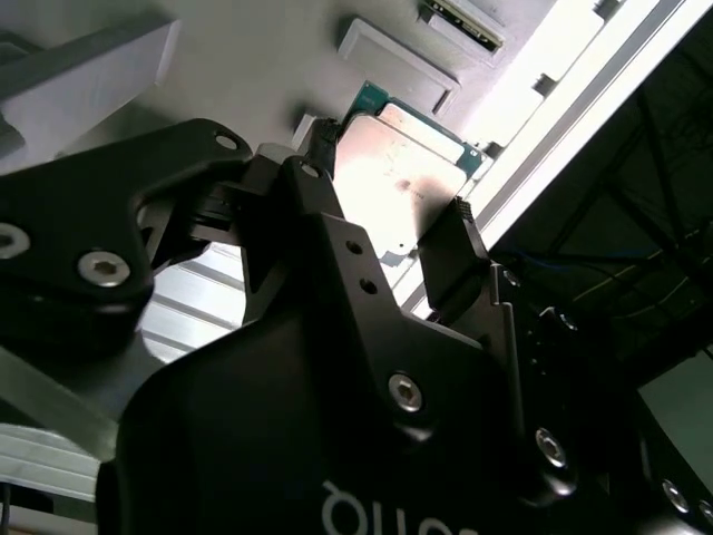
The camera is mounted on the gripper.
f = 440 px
Question: What's the range from the camera to the cpu located at (x=407, y=167)? Give it in centimeters. No need to be exact.
Answer: approx. 14 cm

Question: I need the actual distance from pixel (x=228, y=168) to the cpu located at (x=407, y=167), not the on-screen one. Give it in centimeters. No need to be exact.
Answer: approx. 6 cm

Question: What's the z-distance of pixel (x=547, y=433) from the camera? Give it in centimeters. No need to be exact.
Answer: approx. 8 cm

Question: I need the depth offset of pixel (x=228, y=168) relative to pixel (x=230, y=353), please. Give it in centimeters. No need to be exact.
Answer: approx. 3 cm

Question: Report the depth value at pixel (x=475, y=178). Give it in centimeters. No need to be exact.
Answer: approx. 25 cm

Question: Give the 3D distance separating pixel (x=547, y=433) and pixel (x=475, y=178). Give it in centimeters. No need to be exact.
Answer: approx. 19 cm

Question: Which one is deeper in the image, pixel (x=640, y=118) or pixel (x=440, y=148)?
Answer: pixel (x=640, y=118)

Question: Pixel (x=640, y=118) is how far from pixel (x=230, y=353)? Give it in centimeters. No need to be exact.
Answer: approx. 124 cm

